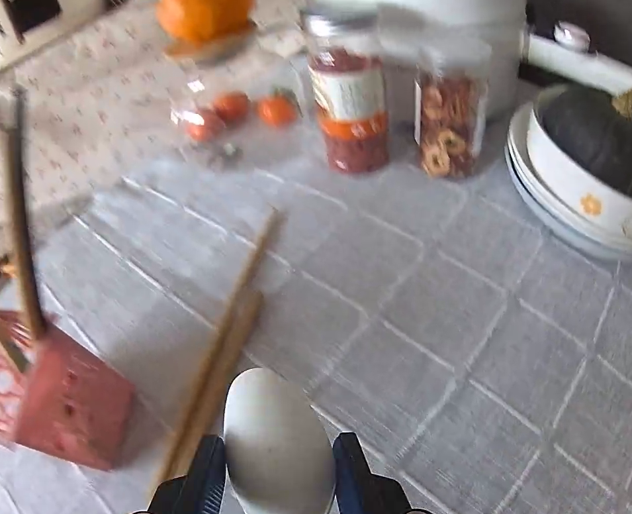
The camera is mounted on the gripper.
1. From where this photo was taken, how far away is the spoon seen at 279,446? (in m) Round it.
0.10 m.
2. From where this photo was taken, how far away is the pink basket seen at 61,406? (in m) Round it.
0.18 m.
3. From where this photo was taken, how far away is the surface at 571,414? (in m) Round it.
0.21 m.
